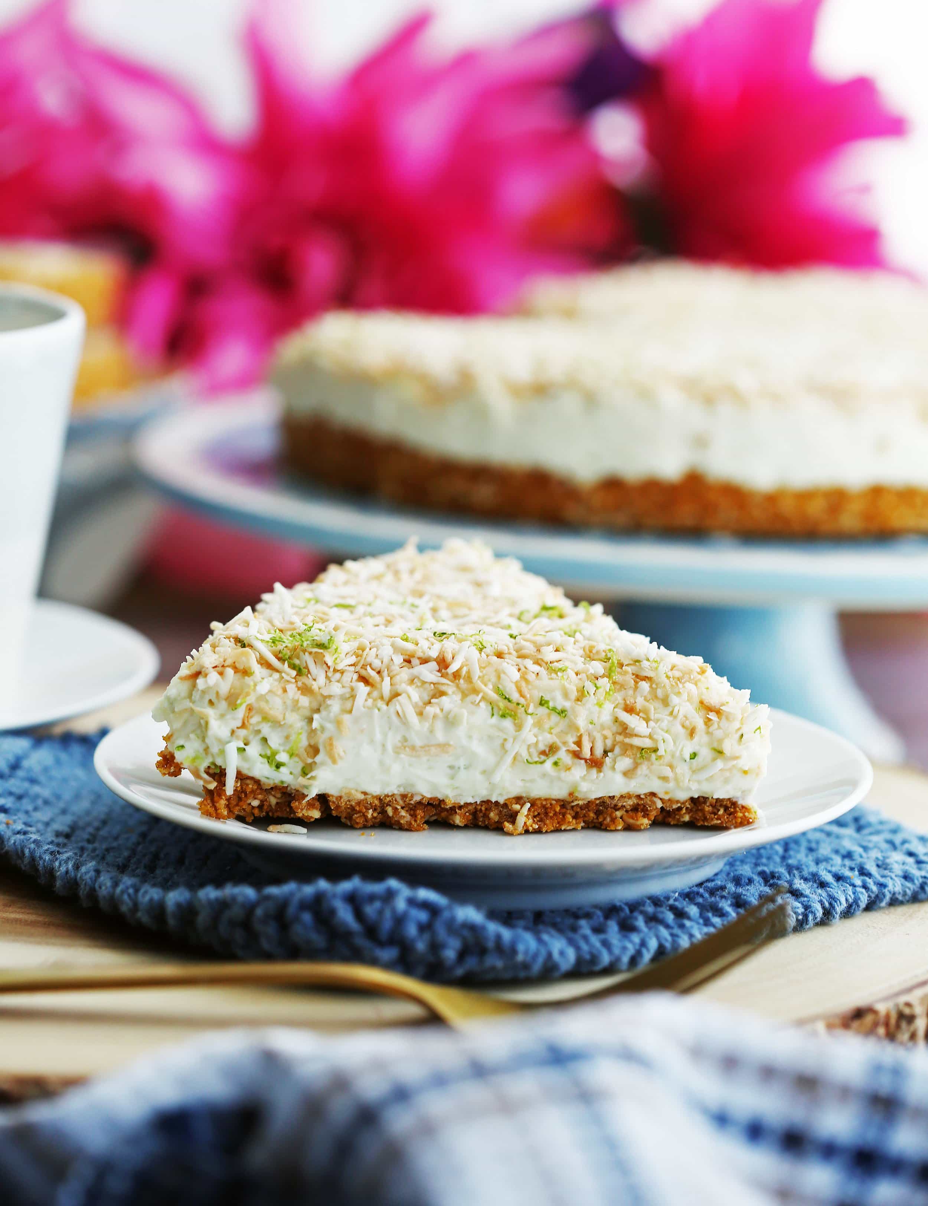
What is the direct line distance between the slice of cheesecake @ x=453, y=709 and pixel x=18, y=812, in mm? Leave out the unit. 106
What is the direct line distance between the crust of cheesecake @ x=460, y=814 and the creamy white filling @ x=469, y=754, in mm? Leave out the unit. 13
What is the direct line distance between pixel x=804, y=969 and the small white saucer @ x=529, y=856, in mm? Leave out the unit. 60
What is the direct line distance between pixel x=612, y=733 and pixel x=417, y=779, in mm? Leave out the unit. 40
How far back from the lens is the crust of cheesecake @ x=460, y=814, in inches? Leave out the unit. 19.8
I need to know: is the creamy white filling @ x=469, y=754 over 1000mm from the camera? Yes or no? No.
